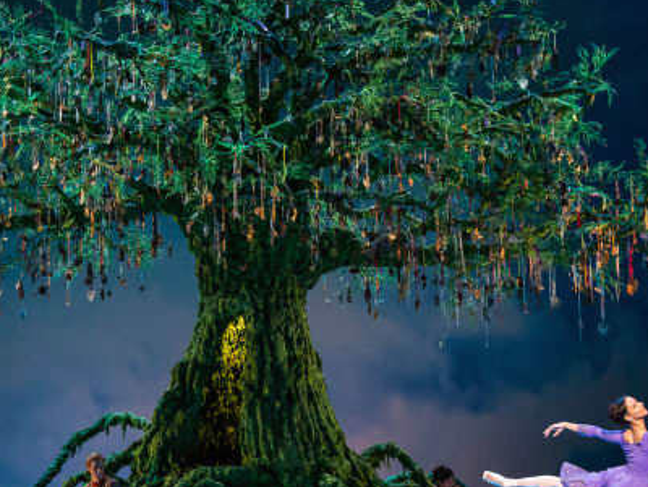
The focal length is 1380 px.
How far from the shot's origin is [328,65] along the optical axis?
965 centimetres

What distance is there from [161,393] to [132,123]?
2.91 m

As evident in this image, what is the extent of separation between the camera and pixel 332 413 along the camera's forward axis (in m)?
10.1

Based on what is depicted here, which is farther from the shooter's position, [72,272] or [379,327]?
[379,327]

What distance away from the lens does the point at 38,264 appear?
9.72m

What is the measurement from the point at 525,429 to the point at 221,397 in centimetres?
348

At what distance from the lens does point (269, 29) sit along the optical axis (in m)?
9.23

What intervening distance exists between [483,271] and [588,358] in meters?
2.83

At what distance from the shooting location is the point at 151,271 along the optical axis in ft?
40.3

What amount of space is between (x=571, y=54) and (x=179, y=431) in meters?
5.32

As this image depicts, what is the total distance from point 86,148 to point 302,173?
4.84ft

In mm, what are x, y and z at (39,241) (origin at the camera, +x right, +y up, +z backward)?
(-2006, 12, -9696)

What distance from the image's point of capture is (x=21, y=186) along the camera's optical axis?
974 cm

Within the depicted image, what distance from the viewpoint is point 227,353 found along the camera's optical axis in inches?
399

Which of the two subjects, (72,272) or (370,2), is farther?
(370,2)

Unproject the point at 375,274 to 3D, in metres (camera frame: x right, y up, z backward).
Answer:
(0.40, -0.24, -10.99)

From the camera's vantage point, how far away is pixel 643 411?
8.07 metres

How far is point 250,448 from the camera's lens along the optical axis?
9749 mm

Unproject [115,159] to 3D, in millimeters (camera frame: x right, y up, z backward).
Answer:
(-1359, 550, -9000)

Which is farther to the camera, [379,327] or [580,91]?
[379,327]

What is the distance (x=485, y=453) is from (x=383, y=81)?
4.43m
